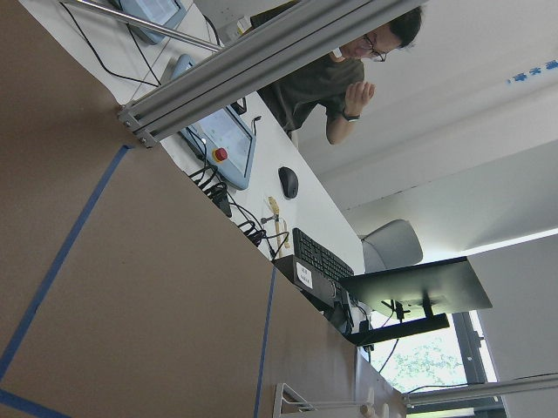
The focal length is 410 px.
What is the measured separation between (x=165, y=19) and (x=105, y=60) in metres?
0.238

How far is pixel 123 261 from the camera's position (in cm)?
51.7

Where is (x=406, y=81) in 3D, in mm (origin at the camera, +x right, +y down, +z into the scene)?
(813, -831, 2587)

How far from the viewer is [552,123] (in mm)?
2068

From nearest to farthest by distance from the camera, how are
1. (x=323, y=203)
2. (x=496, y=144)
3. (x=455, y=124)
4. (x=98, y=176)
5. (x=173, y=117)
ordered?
(x=98, y=176)
(x=173, y=117)
(x=323, y=203)
(x=496, y=144)
(x=455, y=124)

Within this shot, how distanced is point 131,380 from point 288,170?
0.903m

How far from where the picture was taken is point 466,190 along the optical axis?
230.0 centimetres

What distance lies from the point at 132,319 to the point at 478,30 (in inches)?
99.94

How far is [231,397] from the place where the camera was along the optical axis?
612 mm

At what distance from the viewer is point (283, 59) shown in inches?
19.68

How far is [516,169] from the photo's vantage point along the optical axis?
2.163 metres

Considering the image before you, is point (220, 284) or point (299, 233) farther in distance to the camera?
point (299, 233)

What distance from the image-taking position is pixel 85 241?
0.478m

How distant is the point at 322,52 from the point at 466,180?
6.614ft

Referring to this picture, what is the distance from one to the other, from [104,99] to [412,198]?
2.077 metres

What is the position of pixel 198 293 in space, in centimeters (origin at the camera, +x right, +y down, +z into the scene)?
(-12.4, 12.7, 62.1)

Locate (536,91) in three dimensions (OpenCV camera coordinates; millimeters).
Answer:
(1397, -650, 2192)

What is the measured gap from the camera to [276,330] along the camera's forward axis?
30.77 inches

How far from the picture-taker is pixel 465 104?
2.286 meters

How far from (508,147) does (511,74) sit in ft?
2.092

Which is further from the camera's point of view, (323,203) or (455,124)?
(455,124)

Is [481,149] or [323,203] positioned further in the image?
[481,149]

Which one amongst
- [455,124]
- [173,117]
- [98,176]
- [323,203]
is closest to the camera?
[98,176]
